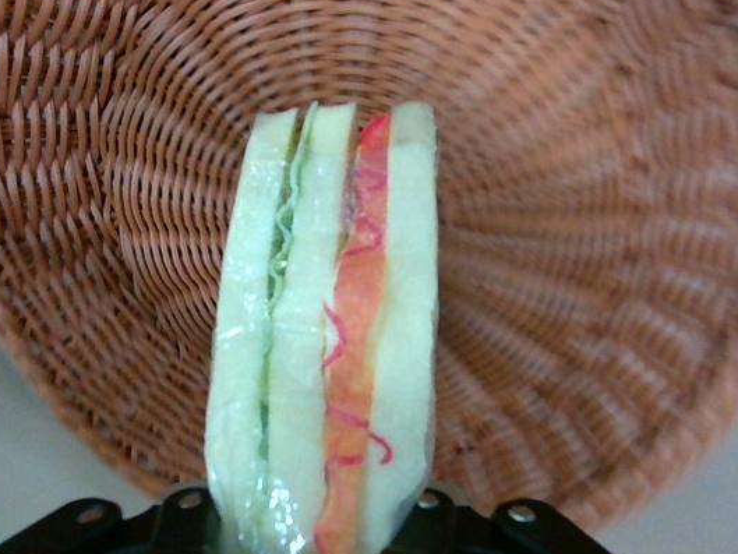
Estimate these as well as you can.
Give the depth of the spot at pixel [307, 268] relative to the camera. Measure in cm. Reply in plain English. I'd say 12.2 centimeters.
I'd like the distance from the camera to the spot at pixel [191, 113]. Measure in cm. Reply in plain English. Maybe 21.0 centimeters.
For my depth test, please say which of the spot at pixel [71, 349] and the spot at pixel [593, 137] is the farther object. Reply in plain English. The spot at pixel [71, 349] is the more distant one.
